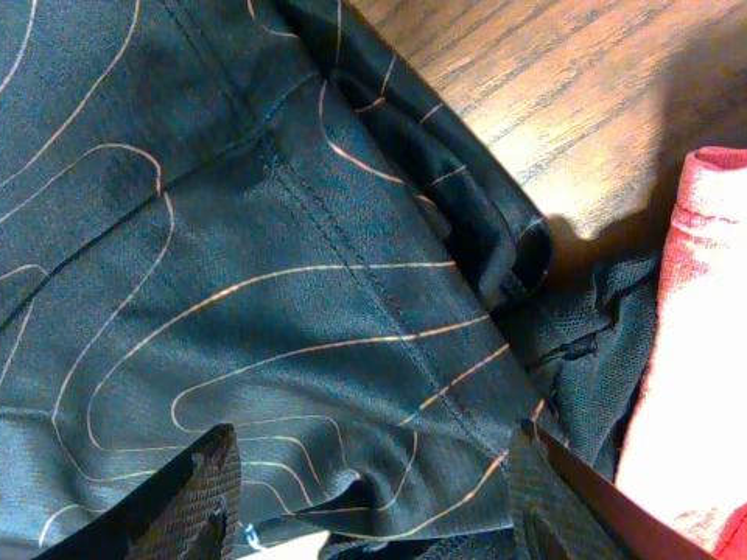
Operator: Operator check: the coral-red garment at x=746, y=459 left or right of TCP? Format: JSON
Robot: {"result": "right"}
